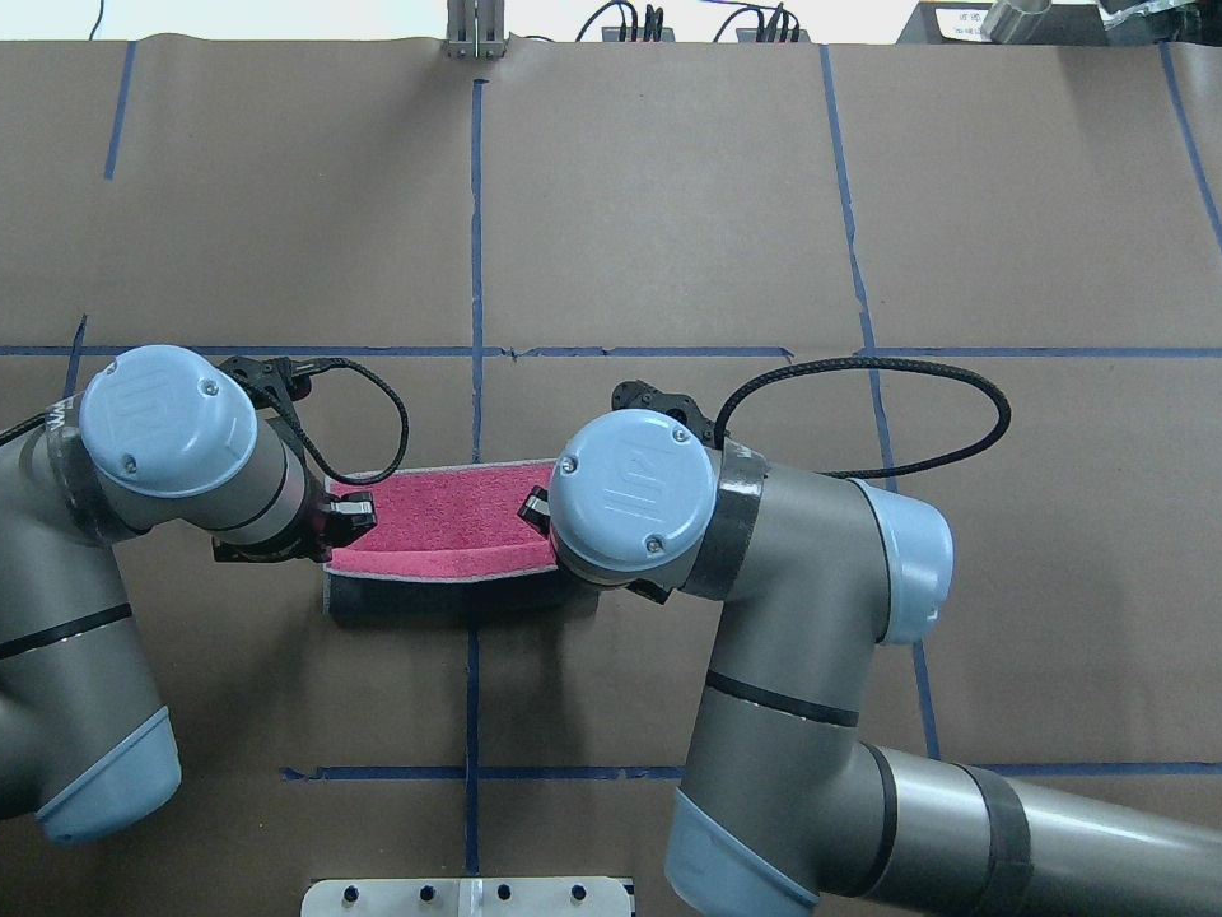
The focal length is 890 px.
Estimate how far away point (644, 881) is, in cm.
72.9
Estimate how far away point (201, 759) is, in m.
0.76
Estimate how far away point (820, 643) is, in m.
0.42
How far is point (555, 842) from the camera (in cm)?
73.9
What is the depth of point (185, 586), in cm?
81.3
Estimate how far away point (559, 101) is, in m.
1.02
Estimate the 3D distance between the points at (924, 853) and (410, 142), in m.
0.84
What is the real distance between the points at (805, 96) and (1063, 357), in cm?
40.1
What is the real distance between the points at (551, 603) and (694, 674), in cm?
14.0
